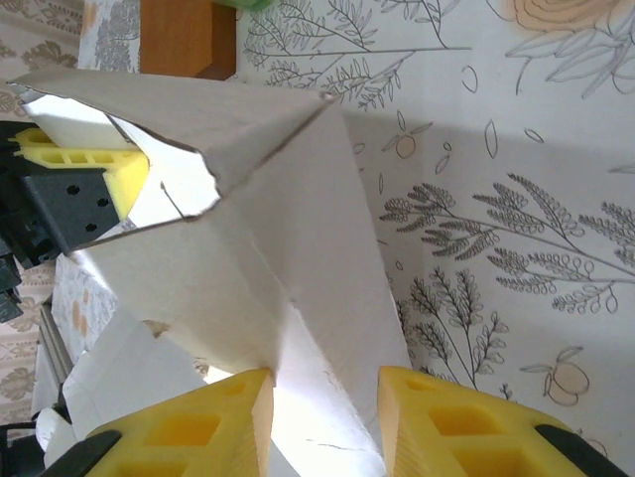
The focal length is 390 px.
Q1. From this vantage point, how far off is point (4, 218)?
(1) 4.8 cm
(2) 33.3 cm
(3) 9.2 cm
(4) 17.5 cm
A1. (4) 17.5 cm

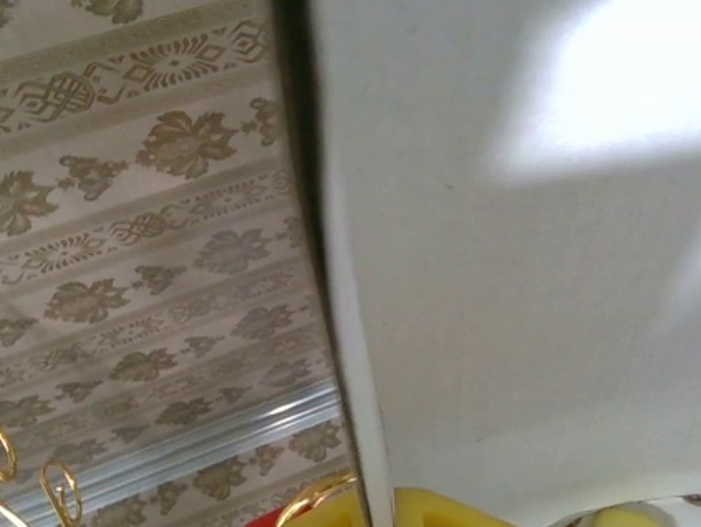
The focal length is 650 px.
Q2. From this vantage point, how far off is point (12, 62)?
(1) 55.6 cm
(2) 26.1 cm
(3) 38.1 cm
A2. (3) 38.1 cm

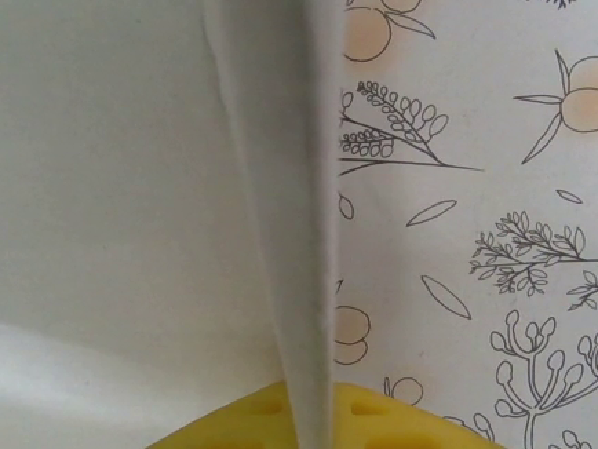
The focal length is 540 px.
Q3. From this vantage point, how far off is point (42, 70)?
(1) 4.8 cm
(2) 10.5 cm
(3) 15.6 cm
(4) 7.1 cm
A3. (2) 10.5 cm

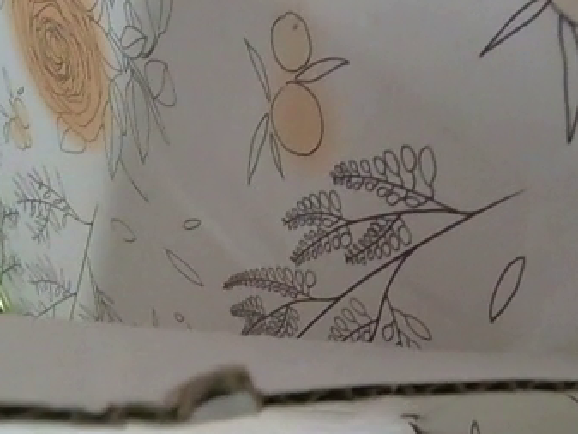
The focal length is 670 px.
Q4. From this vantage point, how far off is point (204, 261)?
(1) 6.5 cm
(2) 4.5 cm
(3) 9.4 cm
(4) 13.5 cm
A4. (4) 13.5 cm

